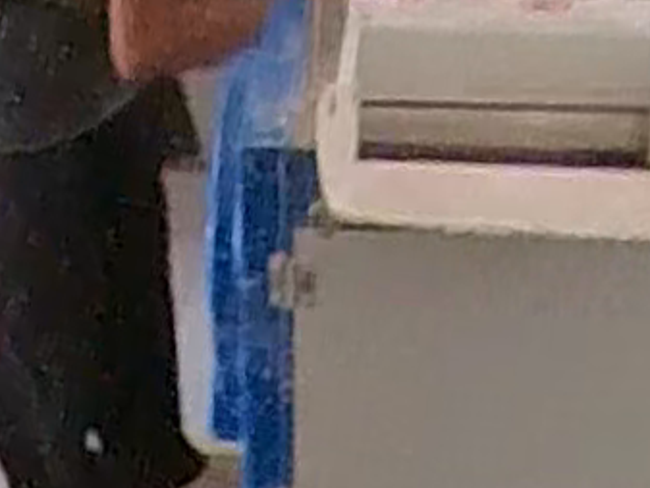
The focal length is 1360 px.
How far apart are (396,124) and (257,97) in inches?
7.92

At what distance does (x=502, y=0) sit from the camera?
101.5 centimetres

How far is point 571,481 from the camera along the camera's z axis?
99.9cm

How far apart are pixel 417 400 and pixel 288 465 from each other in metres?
0.108

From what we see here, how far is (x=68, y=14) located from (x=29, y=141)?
28.1cm

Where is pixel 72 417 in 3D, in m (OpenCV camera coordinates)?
(-0.382, 0.264, 2.042)

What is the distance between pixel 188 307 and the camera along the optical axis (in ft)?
6.273

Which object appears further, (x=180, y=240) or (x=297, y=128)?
(x=180, y=240)

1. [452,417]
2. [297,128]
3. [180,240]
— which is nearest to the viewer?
[297,128]

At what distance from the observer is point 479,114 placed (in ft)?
3.496

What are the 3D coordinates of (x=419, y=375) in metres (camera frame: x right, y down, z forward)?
(0.065, 0.091, 0.966)

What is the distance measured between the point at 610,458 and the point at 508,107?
26.7cm

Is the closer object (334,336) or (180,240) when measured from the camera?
(334,336)

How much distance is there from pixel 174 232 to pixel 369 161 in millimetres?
919

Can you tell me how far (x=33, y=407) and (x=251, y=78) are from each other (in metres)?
1.239

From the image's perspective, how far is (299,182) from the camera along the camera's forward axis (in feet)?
2.865

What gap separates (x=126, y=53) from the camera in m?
1.561

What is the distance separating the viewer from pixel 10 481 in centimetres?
205.3

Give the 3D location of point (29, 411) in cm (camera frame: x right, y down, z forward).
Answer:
(-45.2, 25.8, 206.0)

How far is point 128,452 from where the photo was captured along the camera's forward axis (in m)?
2.017

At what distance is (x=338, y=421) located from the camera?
0.986 meters

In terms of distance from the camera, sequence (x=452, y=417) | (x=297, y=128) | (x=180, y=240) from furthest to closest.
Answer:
1. (x=180, y=240)
2. (x=452, y=417)
3. (x=297, y=128)

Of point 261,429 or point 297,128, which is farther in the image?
point 261,429
